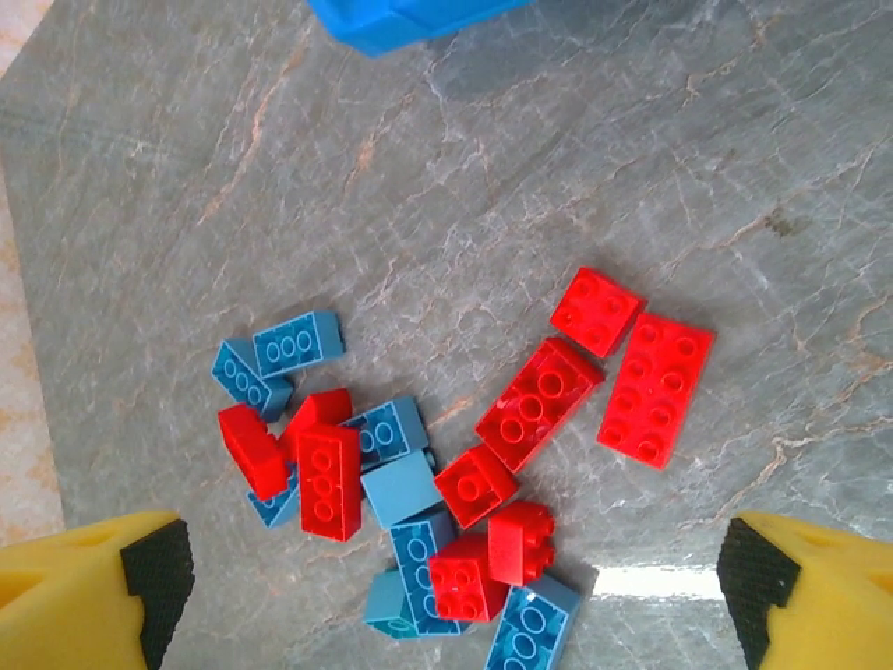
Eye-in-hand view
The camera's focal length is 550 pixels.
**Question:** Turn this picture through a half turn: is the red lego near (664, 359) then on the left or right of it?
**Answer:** left

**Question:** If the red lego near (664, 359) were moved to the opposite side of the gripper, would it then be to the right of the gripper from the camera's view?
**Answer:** no

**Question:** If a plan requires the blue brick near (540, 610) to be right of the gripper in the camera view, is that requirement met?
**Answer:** yes

